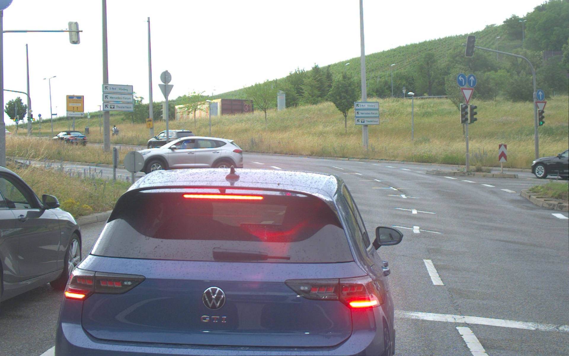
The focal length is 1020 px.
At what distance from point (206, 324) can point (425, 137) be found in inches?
2786

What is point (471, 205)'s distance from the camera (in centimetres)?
2731

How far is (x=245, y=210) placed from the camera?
197 inches

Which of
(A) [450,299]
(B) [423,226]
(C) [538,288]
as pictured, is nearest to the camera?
(A) [450,299]

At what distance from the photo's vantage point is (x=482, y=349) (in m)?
8.43

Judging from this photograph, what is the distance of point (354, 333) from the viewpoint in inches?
186

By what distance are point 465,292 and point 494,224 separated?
1040 centimetres

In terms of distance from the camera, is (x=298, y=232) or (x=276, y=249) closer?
(x=298, y=232)

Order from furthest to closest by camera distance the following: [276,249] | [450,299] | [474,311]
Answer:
1. [450,299]
2. [474,311]
3. [276,249]

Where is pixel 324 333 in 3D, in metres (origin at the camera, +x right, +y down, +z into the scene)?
(0.19, 0.73, 4.69)

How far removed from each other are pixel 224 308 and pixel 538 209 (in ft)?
74.7

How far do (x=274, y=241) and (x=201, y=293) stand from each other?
0.42 metres

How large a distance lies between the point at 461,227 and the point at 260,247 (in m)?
17.0

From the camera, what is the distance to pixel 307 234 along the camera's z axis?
4.79 m

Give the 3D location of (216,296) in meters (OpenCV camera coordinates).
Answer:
(-0.31, 0.56, 4.72)

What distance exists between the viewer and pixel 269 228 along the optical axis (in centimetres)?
486

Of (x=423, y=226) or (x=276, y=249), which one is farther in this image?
(x=423, y=226)

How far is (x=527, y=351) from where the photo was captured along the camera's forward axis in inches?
332

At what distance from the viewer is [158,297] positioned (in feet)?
15.5

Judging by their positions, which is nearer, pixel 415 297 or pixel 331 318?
pixel 331 318

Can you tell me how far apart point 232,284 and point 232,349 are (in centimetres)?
30

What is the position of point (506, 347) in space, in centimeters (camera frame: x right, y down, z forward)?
(189, 145, 857)

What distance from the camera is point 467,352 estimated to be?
8.33 meters
